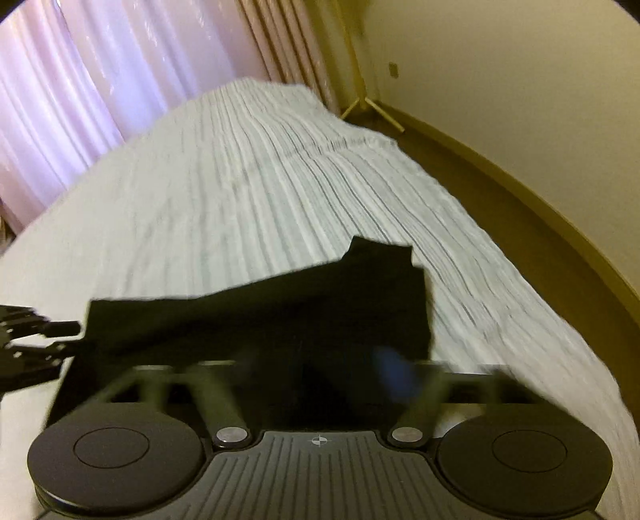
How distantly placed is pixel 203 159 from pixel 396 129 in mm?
1438

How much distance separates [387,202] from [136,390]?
0.263 metres

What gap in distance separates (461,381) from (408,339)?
0.118 meters

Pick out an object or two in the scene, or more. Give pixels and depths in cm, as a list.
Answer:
- wooden stand leg (376, 108): 153.2 cm
- cream wall (520, 100): 71.7 cm
- bedspread (240, 180): 37.3 cm

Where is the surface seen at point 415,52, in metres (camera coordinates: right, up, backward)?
(0.463, 1.080, -1.047)

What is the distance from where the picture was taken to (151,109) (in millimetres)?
1193

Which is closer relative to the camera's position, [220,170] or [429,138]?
[220,170]

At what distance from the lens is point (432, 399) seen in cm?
7.1

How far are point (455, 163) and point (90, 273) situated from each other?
4.776 ft

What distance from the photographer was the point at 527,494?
3.4 centimetres

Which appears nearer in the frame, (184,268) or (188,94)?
(184,268)

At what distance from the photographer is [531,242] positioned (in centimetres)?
91.1

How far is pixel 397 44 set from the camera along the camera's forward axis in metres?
1.118

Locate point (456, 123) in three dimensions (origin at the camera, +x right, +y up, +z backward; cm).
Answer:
(63.4, 72.5, -112.7)

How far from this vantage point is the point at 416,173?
309mm

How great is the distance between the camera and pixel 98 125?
111.6cm

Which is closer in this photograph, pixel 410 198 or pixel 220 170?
pixel 410 198

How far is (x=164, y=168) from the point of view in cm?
50.8
